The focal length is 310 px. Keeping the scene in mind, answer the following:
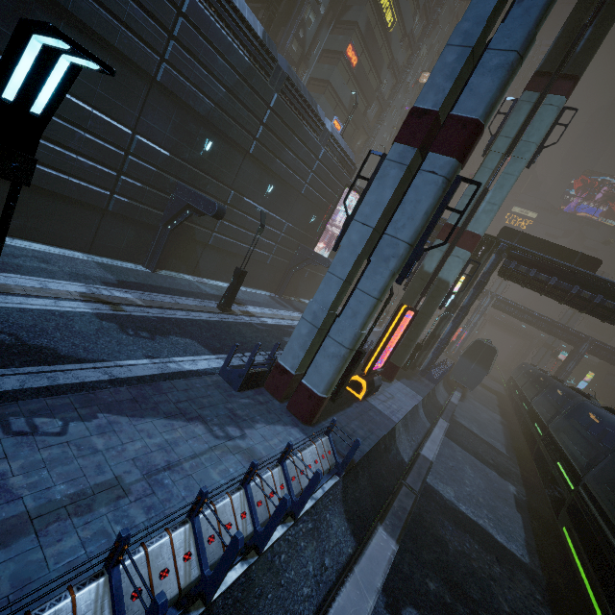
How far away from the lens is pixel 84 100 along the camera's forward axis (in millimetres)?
12039

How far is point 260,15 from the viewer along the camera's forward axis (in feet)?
97.2

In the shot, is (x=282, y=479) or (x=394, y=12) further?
(x=394, y=12)

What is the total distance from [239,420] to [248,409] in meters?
0.68

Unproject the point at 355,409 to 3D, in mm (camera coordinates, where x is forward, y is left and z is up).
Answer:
(13180, -2039, -4386)

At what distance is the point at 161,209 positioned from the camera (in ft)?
52.7

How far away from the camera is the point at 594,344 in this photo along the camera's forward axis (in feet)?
140

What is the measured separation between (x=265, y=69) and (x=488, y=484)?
24.9 m

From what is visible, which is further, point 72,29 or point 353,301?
point 72,29

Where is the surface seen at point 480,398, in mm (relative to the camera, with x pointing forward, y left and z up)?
(35688, -20130, -10539)

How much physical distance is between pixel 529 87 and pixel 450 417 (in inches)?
778

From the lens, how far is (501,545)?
11.3 m

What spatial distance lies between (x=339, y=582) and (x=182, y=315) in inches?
421

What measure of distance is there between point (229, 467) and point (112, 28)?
612 inches

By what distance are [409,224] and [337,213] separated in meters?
20.7

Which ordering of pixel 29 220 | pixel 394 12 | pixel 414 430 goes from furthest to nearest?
pixel 394 12 → pixel 414 430 → pixel 29 220

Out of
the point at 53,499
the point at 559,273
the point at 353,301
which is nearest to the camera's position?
the point at 53,499

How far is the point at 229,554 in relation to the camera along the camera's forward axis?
169 inches

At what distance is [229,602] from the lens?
4902 mm

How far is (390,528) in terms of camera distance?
8281 mm

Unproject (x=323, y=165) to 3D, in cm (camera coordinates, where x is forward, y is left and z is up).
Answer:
(2403, -124, 1108)

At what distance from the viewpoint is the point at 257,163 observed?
19.3 meters
